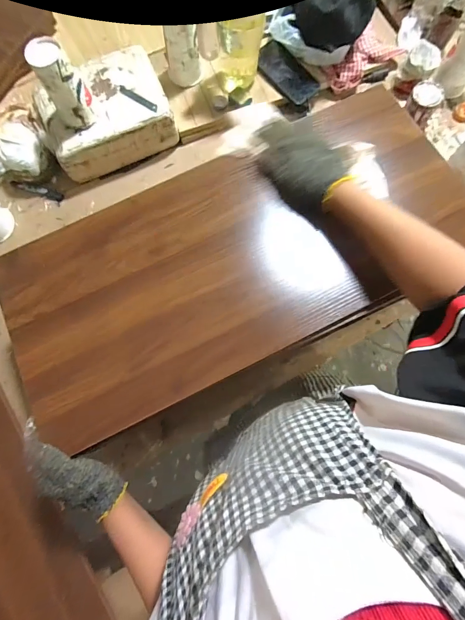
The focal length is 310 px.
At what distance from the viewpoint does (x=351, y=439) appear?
0.24m

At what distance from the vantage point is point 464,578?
0.13 meters

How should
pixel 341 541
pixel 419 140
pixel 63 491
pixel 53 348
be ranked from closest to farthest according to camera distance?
pixel 341 541 → pixel 63 491 → pixel 53 348 → pixel 419 140

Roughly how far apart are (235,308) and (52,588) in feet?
1.92

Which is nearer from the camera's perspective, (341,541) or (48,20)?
(341,541)

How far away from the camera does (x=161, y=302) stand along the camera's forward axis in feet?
1.44

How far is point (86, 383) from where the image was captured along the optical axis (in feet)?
1.38

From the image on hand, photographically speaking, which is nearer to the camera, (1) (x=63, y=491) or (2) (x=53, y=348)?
(1) (x=63, y=491)

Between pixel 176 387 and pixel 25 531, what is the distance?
0.44 meters

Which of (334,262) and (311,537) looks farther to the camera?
(334,262)

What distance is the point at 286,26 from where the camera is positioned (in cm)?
67.0

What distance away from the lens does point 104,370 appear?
425 mm

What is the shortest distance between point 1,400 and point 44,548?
280 millimetres

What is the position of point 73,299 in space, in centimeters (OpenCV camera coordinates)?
(-22.9, -1.5, 44.5)

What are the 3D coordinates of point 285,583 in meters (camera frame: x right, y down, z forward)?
(0.030, 0.152, 0.171)

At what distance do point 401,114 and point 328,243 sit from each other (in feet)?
0.93

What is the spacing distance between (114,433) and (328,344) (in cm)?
40.3

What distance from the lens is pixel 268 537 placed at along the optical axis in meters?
0.21

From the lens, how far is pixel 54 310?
1.450 ft

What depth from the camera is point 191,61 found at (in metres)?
0.68

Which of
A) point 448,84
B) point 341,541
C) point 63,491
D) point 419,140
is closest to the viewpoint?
point 341,541

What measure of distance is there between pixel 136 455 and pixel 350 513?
49.6 centimetres

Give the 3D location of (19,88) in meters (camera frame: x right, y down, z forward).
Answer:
(-0.505, -0.525, 0.730)
